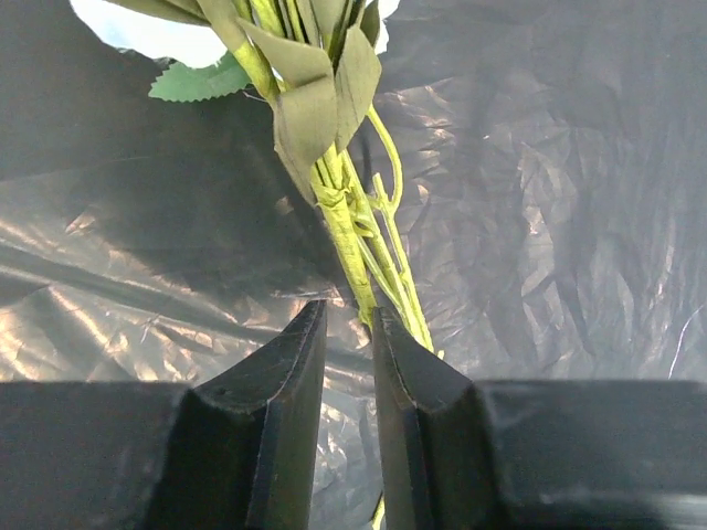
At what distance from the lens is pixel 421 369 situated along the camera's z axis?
0.089 metres

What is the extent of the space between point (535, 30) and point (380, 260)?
101 millimetres

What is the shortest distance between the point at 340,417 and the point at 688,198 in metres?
0.195

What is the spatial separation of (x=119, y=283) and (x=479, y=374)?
6.35 inches

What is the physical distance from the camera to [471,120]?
16.2cm

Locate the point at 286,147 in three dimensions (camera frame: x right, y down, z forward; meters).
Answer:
(-0.015, -0.025, 0.092)

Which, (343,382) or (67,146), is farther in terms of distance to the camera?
(343,382)

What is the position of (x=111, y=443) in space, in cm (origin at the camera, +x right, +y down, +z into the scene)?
(-1.8, 1.3, 3.2)

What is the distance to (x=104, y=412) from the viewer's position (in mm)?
33

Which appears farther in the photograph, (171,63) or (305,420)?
(171,63)

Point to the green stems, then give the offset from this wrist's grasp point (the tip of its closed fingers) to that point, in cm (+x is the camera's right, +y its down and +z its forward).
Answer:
[345,237], offset (0.0, -2.6, -2.0)

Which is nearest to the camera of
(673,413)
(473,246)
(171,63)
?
(673,413)

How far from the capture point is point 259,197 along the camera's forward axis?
151mm

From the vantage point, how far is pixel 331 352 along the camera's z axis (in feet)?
0.597

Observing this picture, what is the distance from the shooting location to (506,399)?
34 millimetres

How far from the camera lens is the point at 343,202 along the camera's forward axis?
0.119 metres

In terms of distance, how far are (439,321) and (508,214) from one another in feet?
0.179

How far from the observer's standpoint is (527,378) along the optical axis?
0.219 meters
